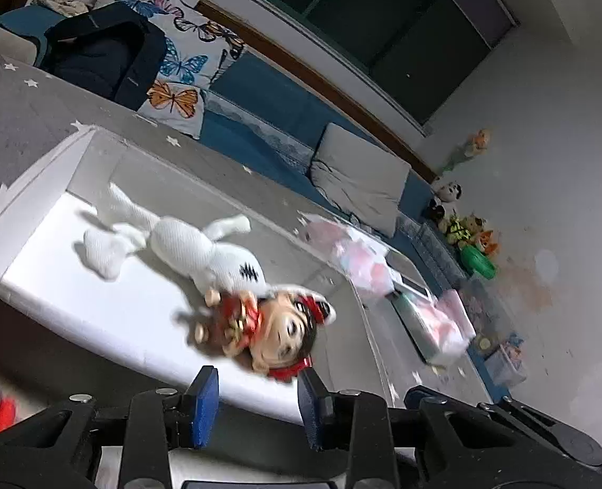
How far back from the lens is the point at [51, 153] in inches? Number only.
8.5

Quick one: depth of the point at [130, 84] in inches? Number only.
42.9

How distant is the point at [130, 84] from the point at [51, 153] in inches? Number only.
41.4

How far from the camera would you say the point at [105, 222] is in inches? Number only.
11.5

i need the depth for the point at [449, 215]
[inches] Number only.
99.7

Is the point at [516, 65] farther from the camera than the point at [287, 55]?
yes

